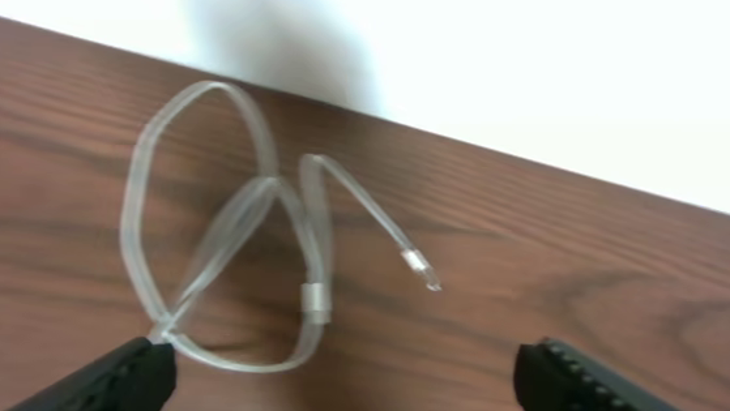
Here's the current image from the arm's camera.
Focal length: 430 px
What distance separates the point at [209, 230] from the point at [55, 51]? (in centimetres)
~15.8 cm

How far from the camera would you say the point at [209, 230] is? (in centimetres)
~24.9 cm

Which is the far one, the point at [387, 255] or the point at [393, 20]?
the point at [387, 255]

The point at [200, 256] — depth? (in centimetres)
~24.3 cm

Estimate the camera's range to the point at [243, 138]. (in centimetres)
~27.5 cm

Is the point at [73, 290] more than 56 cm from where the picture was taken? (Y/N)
N

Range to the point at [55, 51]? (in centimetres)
~26.6 cm

